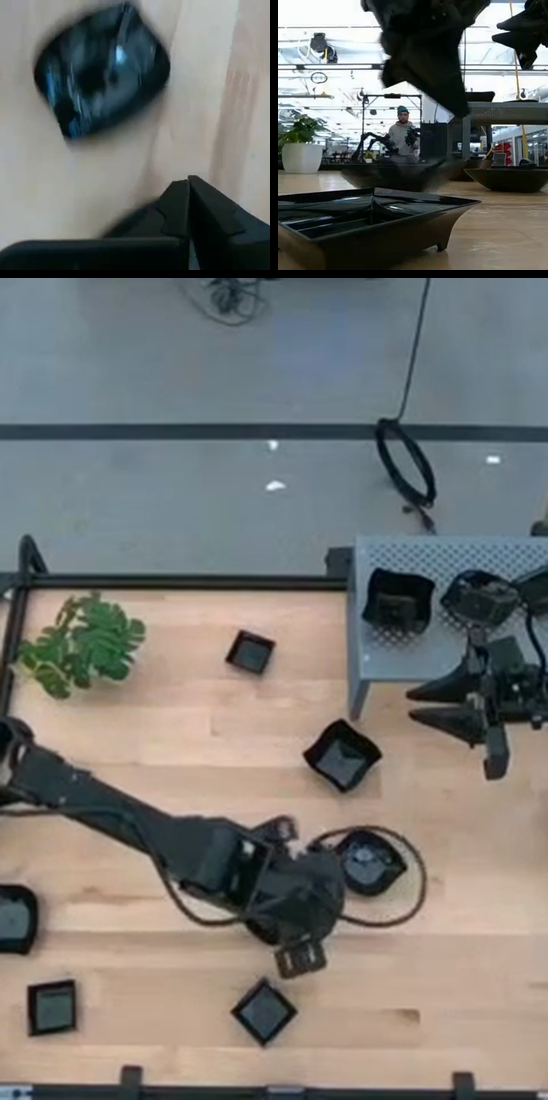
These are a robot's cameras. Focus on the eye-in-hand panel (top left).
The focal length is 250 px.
narrower than 5 in, the rounded plate at x=102, y=69? True or false? -> true
Find the depth of the rounded plate at x=102, y=69. -> 5.9 in
